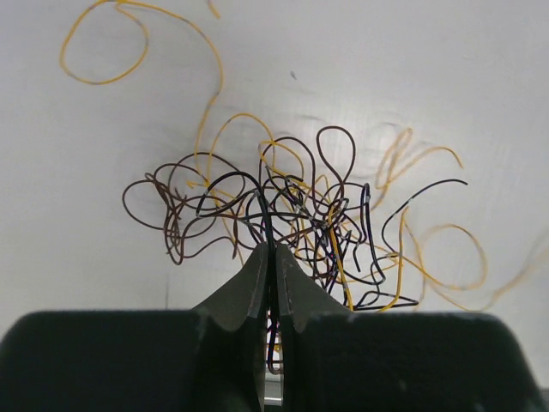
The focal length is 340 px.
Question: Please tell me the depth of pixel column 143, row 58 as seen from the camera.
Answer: Roughly 25.3 cm from the viewpoint.

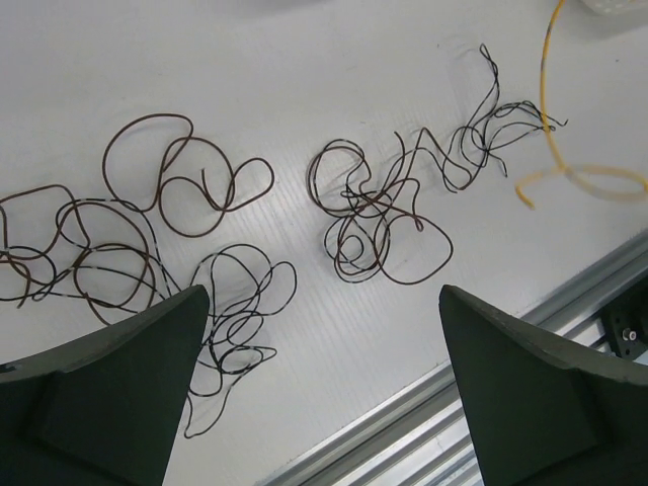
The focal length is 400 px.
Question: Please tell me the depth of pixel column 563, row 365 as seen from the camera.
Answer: Roughly 7.5 cm from the viewpoint.

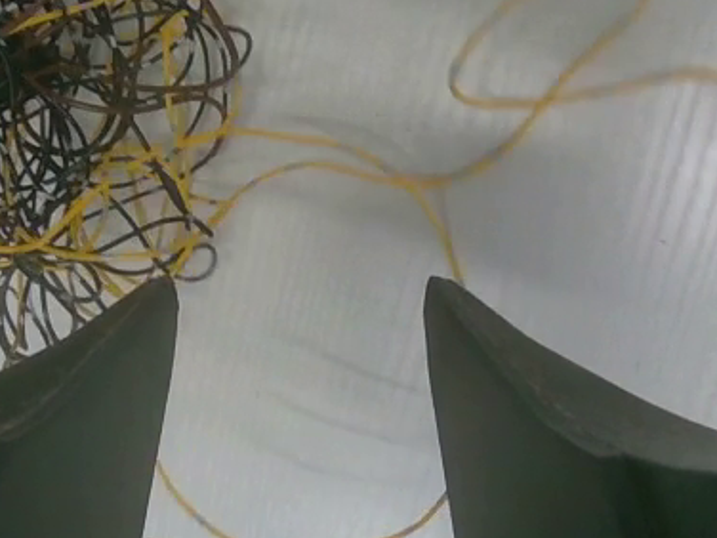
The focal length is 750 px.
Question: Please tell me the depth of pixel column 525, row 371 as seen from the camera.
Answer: Roughly 9.8 cm from the viewpoint.

